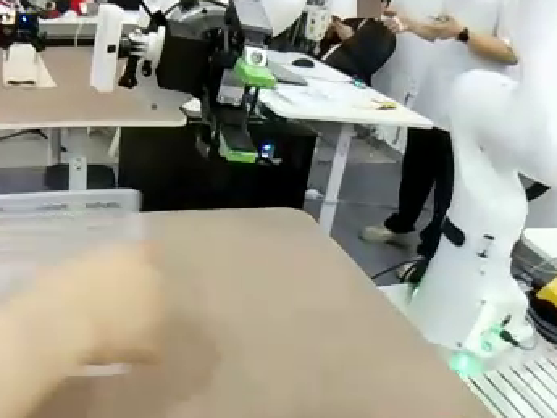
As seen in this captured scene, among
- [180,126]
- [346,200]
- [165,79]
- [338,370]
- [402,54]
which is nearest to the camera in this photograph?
[165,79]

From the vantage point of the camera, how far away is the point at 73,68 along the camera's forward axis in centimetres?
208.0

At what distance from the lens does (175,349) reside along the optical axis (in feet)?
1.777

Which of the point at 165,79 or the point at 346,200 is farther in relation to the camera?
the point at 346,200

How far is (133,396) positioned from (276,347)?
15.9cm

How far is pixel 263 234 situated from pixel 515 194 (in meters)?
0.357

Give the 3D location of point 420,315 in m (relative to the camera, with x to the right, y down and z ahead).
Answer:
(0.217, 0.159, 0.860)

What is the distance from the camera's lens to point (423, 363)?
581 mm

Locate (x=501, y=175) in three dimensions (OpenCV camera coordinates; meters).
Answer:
(0.305, -0.052, 0.765)

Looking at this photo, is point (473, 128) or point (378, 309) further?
point (473, 128)

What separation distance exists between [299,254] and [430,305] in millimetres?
234

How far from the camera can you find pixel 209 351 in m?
0.550

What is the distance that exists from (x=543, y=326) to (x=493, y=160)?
34.6 cm

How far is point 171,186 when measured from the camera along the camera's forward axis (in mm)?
1893

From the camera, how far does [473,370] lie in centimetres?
79.1

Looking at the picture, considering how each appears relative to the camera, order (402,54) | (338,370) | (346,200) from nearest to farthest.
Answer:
(338,370)
(346,200)
(402,54)

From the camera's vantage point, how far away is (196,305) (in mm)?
616

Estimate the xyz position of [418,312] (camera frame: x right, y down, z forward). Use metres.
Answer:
(0.216, 0.155, 0.866)

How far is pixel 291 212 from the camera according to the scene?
87.8 centimetres

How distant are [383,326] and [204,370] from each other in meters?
0.216

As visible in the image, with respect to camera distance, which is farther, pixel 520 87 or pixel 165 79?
pixel 520 87

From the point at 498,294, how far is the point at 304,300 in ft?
1.087

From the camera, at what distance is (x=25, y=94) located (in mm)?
1707
